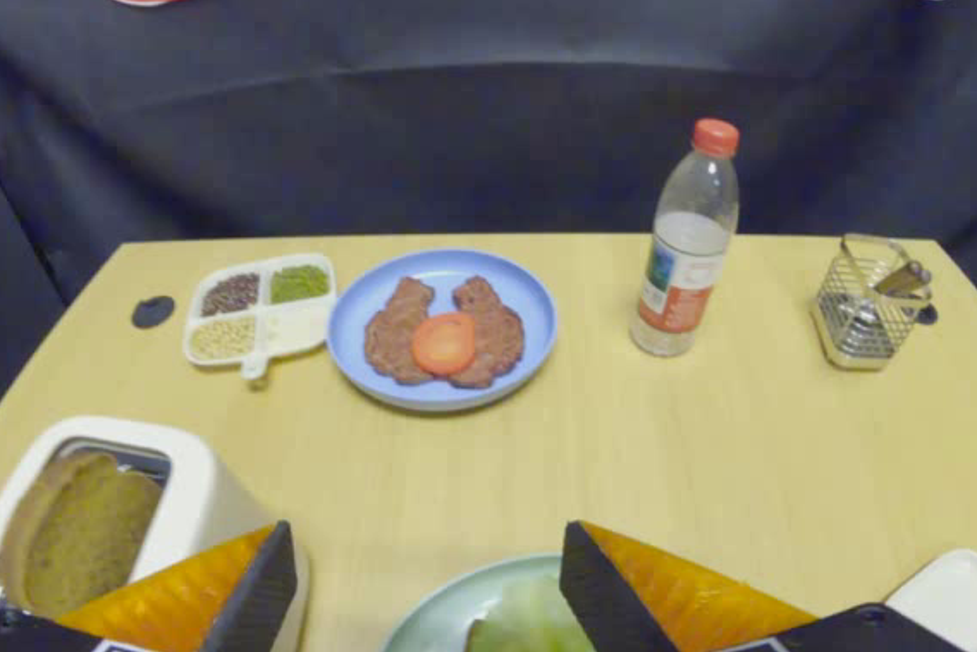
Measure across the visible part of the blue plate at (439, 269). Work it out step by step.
Real span ≈ 20.4 cm
Edge pixels: (329, 331), (554, 331)
Span in pixels = 554 − 329 = 225 px
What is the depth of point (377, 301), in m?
0.54
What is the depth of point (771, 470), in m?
0.35
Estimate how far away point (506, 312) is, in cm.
50.5
